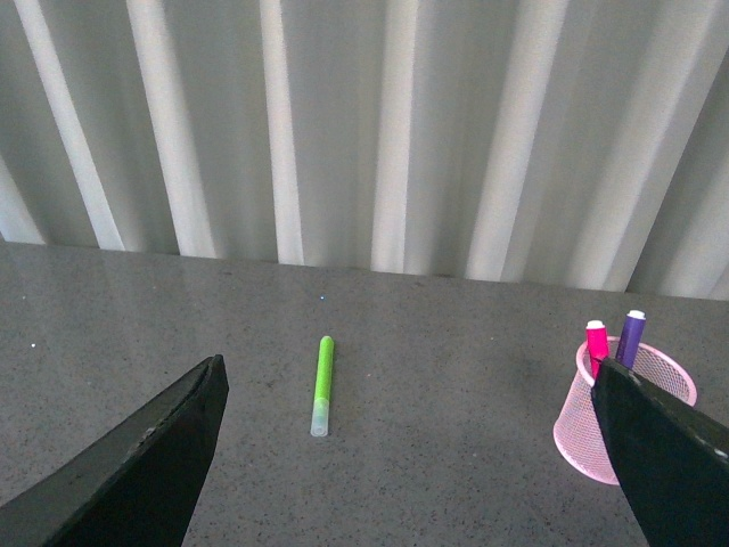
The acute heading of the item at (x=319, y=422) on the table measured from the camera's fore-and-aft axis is 1°.
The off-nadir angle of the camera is 60°.
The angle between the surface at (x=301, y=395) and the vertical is 90°.
